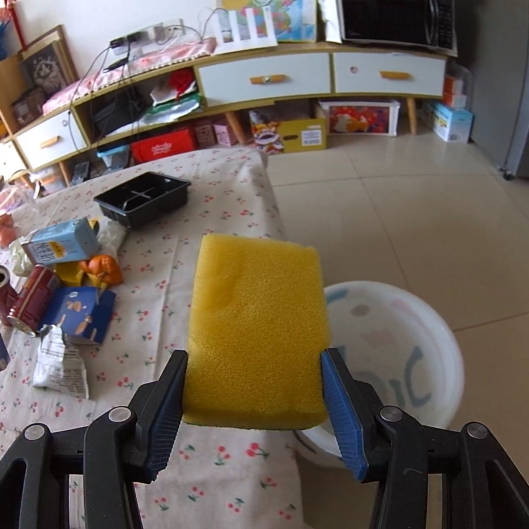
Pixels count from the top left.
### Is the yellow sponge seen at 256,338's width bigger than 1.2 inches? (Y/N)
Y

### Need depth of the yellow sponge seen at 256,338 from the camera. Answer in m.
0.11 meters

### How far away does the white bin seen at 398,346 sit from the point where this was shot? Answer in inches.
11 inches

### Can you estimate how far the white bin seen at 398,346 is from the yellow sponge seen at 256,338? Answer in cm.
24 centimeters

